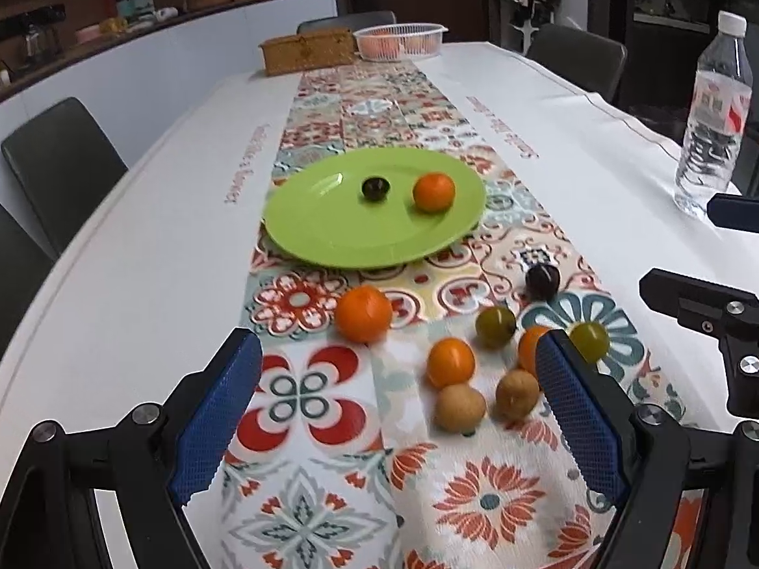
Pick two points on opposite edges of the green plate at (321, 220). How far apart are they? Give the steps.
Real size ≈ 21.6 cm
Edge pixels: (266, 208), (483, 208)
Size in pixels = 483 - 266 = 217 px
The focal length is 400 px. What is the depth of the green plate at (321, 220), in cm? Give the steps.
Distance from the camera = focal length × real size / size in pixels = 400 × 21.6 / 217 = 39.8 cm
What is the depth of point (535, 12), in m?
1.905
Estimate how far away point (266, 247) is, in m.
0.373
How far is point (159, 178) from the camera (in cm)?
54.7
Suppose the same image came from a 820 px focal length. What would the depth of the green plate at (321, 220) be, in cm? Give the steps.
Distance from the camera = focal length × real size / size in pixels = 820 × 21.6 / 217 = 81.6 cm
